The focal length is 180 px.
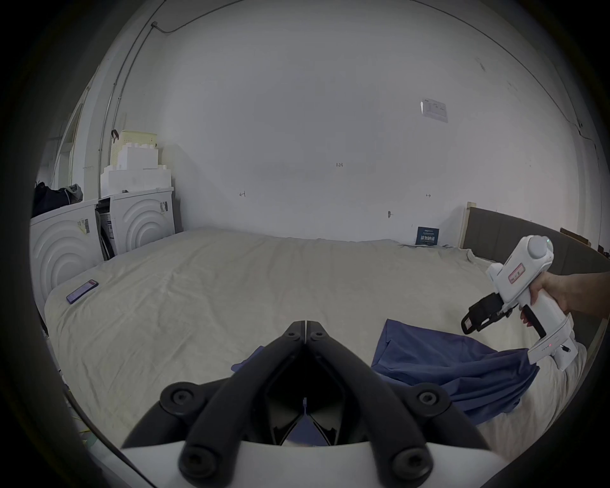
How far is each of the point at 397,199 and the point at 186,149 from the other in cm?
162.7

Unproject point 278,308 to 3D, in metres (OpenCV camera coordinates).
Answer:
(-0.068, 0.160, 0.427)

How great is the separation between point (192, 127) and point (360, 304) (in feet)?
5.378

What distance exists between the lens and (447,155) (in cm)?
87.2

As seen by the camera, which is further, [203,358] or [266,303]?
[266,303]

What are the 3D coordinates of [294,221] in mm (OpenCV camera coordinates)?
(-69, -152, 1162)

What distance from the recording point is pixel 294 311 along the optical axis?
0.420m

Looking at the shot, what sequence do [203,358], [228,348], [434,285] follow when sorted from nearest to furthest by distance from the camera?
[203,358] → [228,348] → [434,285]

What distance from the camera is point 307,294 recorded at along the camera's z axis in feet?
1.611

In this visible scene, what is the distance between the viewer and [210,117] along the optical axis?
1.017 meters

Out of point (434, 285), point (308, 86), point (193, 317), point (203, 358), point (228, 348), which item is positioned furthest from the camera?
point (308, 86)

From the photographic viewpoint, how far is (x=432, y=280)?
0.556m

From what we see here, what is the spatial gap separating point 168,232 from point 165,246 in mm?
438

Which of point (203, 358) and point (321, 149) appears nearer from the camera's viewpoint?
point (203, 358)

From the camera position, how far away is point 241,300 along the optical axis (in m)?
0.449

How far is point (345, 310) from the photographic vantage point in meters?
0.428

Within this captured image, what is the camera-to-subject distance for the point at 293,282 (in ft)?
1.816

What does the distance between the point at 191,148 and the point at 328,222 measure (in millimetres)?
1220

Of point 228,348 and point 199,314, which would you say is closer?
point 228,348

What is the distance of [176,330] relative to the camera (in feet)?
0.997

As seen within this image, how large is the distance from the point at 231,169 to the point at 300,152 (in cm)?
49.5

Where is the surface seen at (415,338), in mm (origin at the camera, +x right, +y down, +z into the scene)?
(241, 207, 315)

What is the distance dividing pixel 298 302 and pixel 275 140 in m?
1.017
